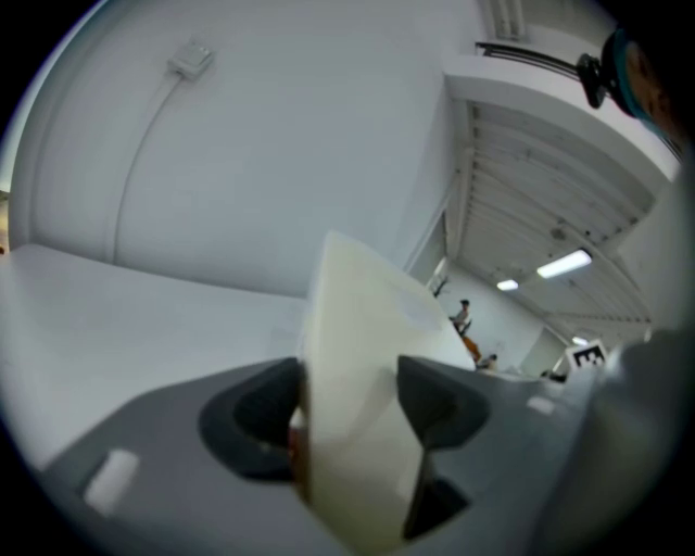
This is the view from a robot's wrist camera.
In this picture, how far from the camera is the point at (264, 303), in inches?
17.3 in

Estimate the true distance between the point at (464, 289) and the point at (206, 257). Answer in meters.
5.880 m

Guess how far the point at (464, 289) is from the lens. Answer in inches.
181.2 in

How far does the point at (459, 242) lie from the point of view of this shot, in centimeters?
362.9 cm

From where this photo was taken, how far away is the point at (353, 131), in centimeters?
48.8 cm

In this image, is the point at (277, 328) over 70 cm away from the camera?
No

